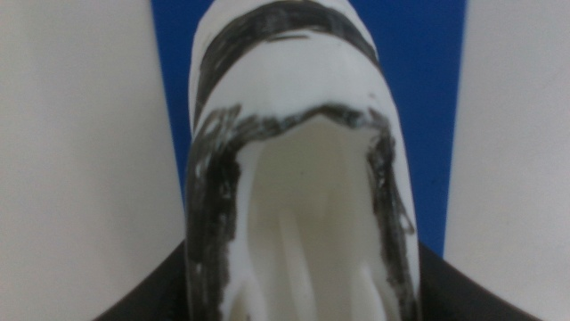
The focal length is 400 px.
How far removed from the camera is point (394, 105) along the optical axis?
0.504ft

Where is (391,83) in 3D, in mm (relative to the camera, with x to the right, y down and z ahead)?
(41, -29, 153)

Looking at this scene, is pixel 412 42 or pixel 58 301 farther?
pixel 58 301

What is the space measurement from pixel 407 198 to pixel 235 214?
9.5 cm

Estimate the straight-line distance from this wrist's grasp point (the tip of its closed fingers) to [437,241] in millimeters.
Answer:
80

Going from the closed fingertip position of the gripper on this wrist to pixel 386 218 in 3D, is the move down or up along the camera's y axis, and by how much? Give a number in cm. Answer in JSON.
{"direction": "up", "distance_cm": 1.9}

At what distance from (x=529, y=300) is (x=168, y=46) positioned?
18.6 cm

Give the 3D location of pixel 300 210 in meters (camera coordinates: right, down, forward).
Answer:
(0.003, 0.011, 0.085)

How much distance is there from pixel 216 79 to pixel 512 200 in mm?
137

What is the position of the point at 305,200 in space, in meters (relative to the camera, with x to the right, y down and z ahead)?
(0.004, 0.008, 0.084)

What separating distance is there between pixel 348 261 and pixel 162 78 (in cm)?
10.9

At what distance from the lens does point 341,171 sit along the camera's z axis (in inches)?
3.13

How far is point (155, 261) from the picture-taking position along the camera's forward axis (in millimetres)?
182

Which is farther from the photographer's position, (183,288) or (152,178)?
(152,178)

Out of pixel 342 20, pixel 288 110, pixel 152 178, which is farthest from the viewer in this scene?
pixel 152 178

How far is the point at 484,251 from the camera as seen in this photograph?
0.565 feet

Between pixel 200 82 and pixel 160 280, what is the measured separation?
47mm

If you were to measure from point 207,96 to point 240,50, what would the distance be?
1.2cm

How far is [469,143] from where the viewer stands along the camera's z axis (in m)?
0.158

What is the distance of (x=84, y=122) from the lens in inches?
6.51

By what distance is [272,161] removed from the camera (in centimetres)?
7.9

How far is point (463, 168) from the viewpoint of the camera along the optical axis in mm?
162

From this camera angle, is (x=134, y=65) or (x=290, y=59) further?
(x=134, y=65)

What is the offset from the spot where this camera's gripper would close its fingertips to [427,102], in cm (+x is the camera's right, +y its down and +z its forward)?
(5.0, -5.3, 3.5)

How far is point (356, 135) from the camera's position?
0.076 m

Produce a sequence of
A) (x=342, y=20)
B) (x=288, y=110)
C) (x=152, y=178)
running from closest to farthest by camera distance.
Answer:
(x=288, y=110)
(x=342, y=20)
(x=152, y=178)

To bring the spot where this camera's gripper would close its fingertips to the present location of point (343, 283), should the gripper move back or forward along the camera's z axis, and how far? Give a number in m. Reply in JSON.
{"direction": "back", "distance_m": 0.033}
